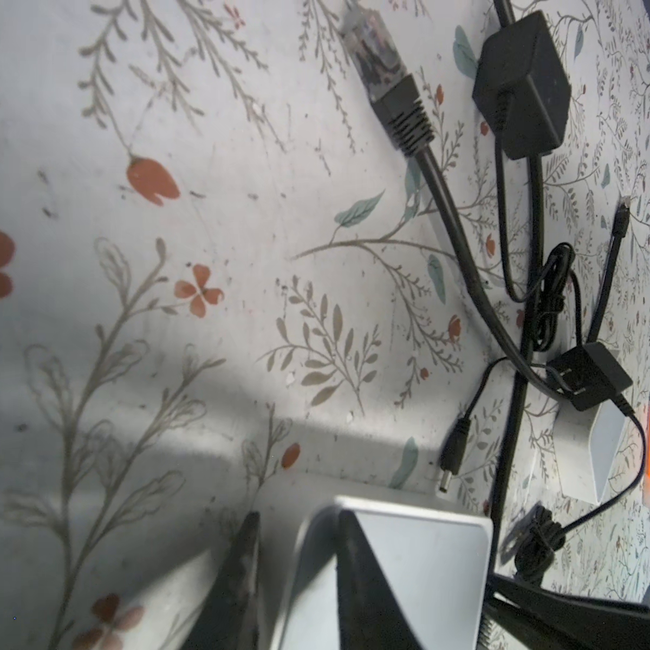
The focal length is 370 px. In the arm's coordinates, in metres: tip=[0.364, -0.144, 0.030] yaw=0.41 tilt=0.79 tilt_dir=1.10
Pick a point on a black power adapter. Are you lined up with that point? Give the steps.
Black power adapter: at (520, 93)
Where the gripper would land, going straight down: (295, 536)
Gap right in the picture ≈ 0.124 m
Gap up in the picture ≈ 0.150 m
Picture right, in the arm's axes = (cos(yaw), sin(yaw)) = (cos(0.41), sin(0.41)) = (0.917, 0.399)
Picture up, in the arm's axes = (-sin(yaw), cos(yaw)) = (-0.399, 0.917)
Move = gap right × picture right + gap up × picture up = 0.124 × (0.917, 0.399) + 0.150 × (-0.399, 0.917) = (0.054, 0.187) m
New position = tip + move = (0.364, -0.144) + (0.054, 0.187) = (0.418, 0.043) m
Length of the move = √(0.054² + 0.187²) = 0.195 m
Lined up (within 0.02 m)? 0.195 ≥ 0.02, so no
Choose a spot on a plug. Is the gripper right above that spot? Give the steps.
Plug: at (596, 380)
Where the gripper would land, going straight down: (295, 536)
Gap right in the picture ≈ 0.235 m
Gap up in the picture ≈ 0.019 m
Picture right, in the arm's axes = (cos(yaw), sin(yaw)) = (cos(0.41), sin(0.41)) = (0.917, 0.399)
Picture up, in the arm's axes = (-sin(yaw), cos(yaw)) = (-0.399, 0.917)
Move = gap right × picture right + gap up × picture up = 0.235 × (0.917, 0.399) + 0.019 × (-0.399, 0.917) = (0.208, 0.111) m
New position = tip + move = (0.364, -0.144) + (0.208, 0.111) = (0.572, -0.033) m
Length of the move = √(0.208² + 0.111²) = 0.236 m
Lined up (within 0.02 m)? 0.236 ≥ 0.02, so no
